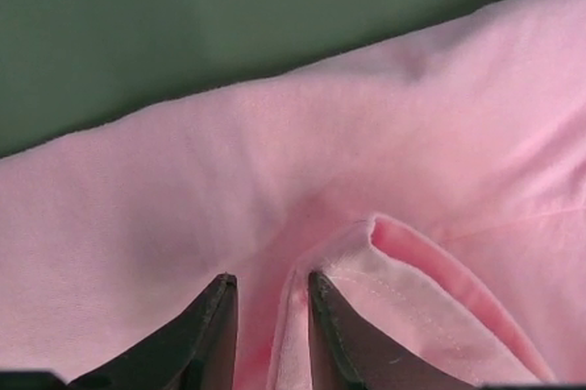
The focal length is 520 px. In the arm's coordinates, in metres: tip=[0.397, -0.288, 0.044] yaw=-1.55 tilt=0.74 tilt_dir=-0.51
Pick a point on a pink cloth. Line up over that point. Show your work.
Pink cloth: pixel (476, 170)
Where the gripper would land: (258, 276)
Offset right in the picture ≈ 0.074 m
Offset up in the picture ≈ 0.029 m
Picture right, in the arm's axes = (cos(yaw), sin(yaw)) = (cos(-1.55), sin(-1.55)) = (0.021, -1.000)
Picture up, in the arm's axes = (-sin(yaw), cos(yaw)) = (1.000, 0.021)
Move = offset right × picture right + offset up × picture up = 0.074 × (0.021, -1.000) + 0.029 × (1.000, 0.021) = (0.031, -0.073) m
New position = tip + move = (0.397, -0.288) + (0.031, -0.073) = (0.428, -0.361) m
Length of the move = √(0.031² + (-0.073)²) = 0.079 m
Lined up already (within 0.02 m)? 0.079 ≥ 0.02, so no
